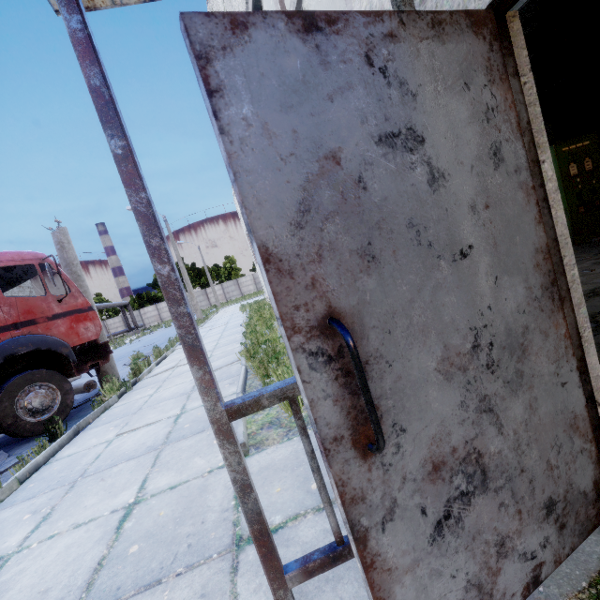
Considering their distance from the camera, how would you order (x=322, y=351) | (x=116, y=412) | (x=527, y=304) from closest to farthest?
(x=322, y=351), (x=527, y=304), (x=116, y=412)

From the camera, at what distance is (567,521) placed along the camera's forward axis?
1.24 meters

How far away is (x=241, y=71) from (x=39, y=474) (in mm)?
5588

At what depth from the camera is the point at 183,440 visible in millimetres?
3734

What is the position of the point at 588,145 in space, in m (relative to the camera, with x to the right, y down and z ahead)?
(6.93, -3.71, 7.21)

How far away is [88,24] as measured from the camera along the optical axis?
3.93 ft

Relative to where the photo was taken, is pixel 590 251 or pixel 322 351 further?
pixel 590 251

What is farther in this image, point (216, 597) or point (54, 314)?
point (54, 314)

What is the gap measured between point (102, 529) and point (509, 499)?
3.05 metres

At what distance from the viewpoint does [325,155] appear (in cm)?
90

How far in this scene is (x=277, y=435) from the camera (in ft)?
10.3

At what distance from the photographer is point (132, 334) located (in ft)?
153

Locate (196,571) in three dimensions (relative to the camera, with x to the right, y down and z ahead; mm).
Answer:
(-635, 1664, 1840)

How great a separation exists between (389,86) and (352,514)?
53.1 inches

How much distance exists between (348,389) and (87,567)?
8.71 feet

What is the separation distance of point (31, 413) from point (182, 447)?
4.50m

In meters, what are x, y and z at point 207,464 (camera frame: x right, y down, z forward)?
(-0.92, 1.65, 3.00)

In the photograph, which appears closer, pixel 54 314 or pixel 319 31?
pixel 319 31

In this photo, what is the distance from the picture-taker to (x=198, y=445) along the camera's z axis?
3.46 metres

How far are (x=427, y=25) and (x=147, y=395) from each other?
7322mm

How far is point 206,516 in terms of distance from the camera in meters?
2.29

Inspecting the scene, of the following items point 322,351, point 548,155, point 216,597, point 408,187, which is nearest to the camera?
point 322,351

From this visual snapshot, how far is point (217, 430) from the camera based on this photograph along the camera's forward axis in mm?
1315
